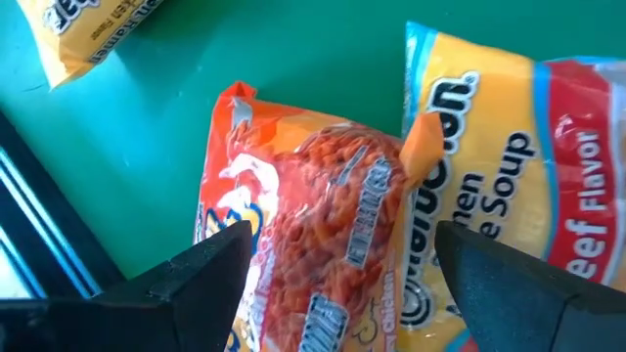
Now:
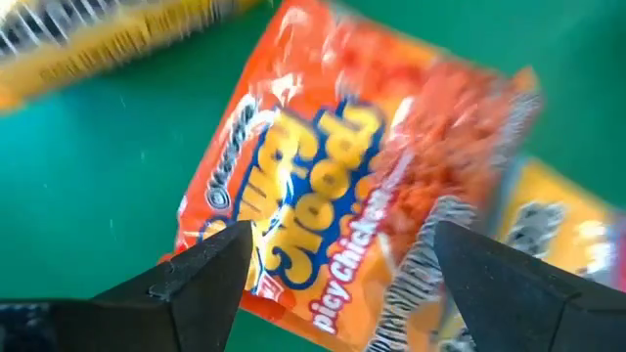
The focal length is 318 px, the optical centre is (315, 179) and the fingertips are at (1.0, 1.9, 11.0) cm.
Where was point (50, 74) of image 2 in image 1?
[98, 36]
